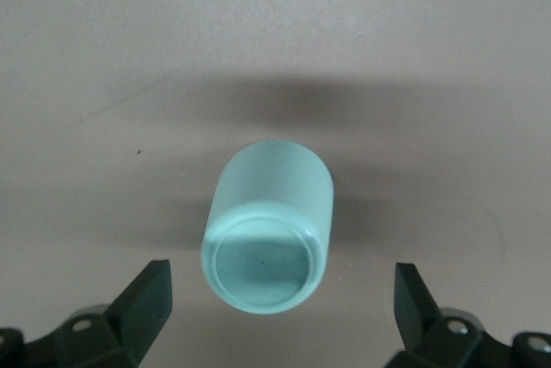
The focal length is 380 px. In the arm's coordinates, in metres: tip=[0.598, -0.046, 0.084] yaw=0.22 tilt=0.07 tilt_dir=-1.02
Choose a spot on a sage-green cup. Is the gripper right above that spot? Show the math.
Sage-green cup: at (270, 225)
Spot straight below the gripper: (287, 261)
Offset right in the picture ≈ -0.007 m
Offset up in the picture ≈ 0.018 m
Picture right, in the arm's axes = (cos(yaw), sin(yaw)) = (cos(0.22), sin(0.22)) = (0.976, 0.218)
Picture up, in the arm's axes = (-sin(yaw), cos(yaw)) = (-0.218, 0.976)
Move = offset right × picture right + offset up × picture up = -0.007 × (0.976, 0.218) + 0.018 × (-0.218, 0.976) = (-0.011, 0.016) m
Target = tip + move = (0.598, -0.046) + (-0.011, 0.016) = (0.587, -0.030) m
Distance to move = √((-0.011)² + 0.016²) = 0.019 m
Lined up (within 0.02 m)? 0.019 < 0.02, so yes
